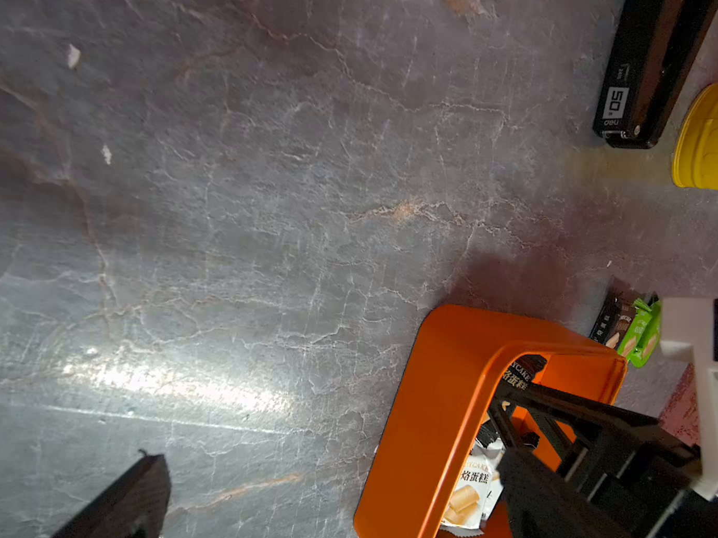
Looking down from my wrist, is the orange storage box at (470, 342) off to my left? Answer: No.
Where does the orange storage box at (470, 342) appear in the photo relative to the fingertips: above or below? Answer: Above.
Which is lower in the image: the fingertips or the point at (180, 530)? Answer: The point at (180, 530).
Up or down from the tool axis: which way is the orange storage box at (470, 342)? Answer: down
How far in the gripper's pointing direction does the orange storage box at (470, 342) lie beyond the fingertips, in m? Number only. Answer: 0.106
